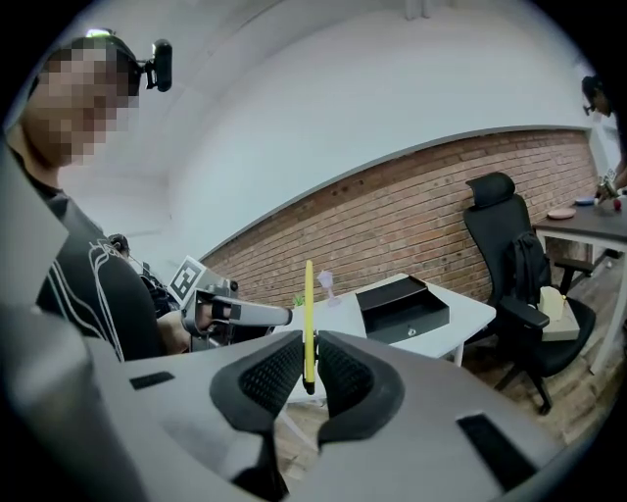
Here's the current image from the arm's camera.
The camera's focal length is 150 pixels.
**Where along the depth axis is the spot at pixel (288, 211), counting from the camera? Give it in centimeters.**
110.2

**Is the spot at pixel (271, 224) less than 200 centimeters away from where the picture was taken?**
Yes.

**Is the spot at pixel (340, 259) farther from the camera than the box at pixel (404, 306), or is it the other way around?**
spot at pixel (340, 259)

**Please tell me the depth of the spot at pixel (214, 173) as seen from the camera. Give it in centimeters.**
116.5

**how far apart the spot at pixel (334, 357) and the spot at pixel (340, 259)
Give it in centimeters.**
94.7

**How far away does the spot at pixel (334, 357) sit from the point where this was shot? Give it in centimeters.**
8.5

